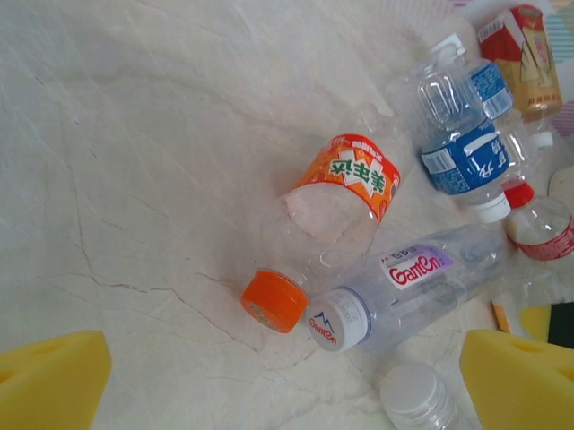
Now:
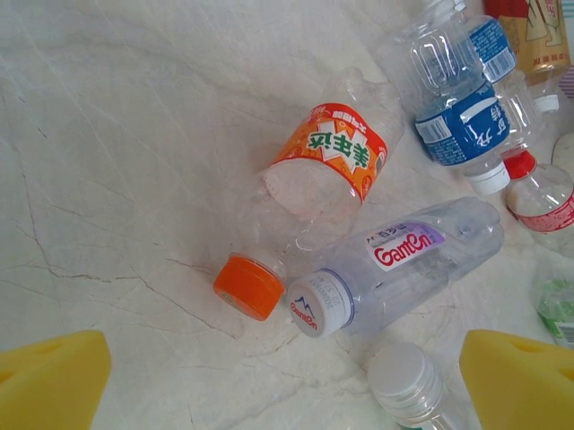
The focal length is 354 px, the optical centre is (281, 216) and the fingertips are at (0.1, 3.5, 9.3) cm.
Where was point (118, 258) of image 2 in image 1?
[154, 270]
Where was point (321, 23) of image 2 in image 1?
[336, 62]
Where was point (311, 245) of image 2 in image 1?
[333, 262]
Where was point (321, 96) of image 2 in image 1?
[338, 127]
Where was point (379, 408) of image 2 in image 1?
[391, 427]
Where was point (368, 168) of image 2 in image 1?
[384, 194]
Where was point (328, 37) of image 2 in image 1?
[342, 74]
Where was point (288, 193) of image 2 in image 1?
[311, 214]
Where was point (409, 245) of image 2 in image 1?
[420, 266]
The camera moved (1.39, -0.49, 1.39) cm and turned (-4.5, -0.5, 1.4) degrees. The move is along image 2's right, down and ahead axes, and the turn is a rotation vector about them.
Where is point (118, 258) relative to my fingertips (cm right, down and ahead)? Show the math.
In image 1: (154, 270)
Lens distortion: small
Without the rotation = (154, 270) rotated by (4.5, 0.5, -1.4) degrees = (160, 245)
Parallax in x = 160 - 118 = 42 px
Pixels from centre = 160 - 281 = -121 px
Depth = (focal length · move right - pixels from centre · move ahead) / parallax = (354 · 1.39 - (-121) · 1.39) / 42 = (492.06 - (-168.19)) / 42 = 660.25 / 42 = 15.7 cm
Right of the camera = (x - centre x) · depth / focal length = (118 - 281) · 15.7 / 354 = -7.2 cm
Down from the camera = (y - centre y) · depth / focal length = (258 - 216) · 15.7 / 354 = 1.9 cm
Offset = (right, down, depth) - fingertips = (-7.2, 1.9, 15.7) - (0.1, 3.5, 9.3) = (-7.3, -1.6, 6.4) cm
Between the fingers? no
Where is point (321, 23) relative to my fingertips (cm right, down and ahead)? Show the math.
In image 1: (336, 62)
Lens distortion: small
Without the rotation = (336, 62) rotated by (4.5, 0.5, -1.4) degrees = (337, 26)
Parallax in x = 337 - 321 = 16 px
Pixels from centre = 337 - 281 = 56 px
Depth = (focal length · move right - pixels from centre · move ahead) / parallax = (354 · 1.39 - 56 · 1.39) / 16 = (492.06 - 77.84) / 16 = 414.22 / 16 = 25.9 cm
Right of the camera ≈ 2.9 cm
Down from the camera ≈ -14.3 cm
Offset = (right, down, depth) - fingertips = (2.9, -14.3, 25.9) - (0.1, 3.5, 9.3) = (2.8, -17.8, 16.6) cm
Between the fingers? no
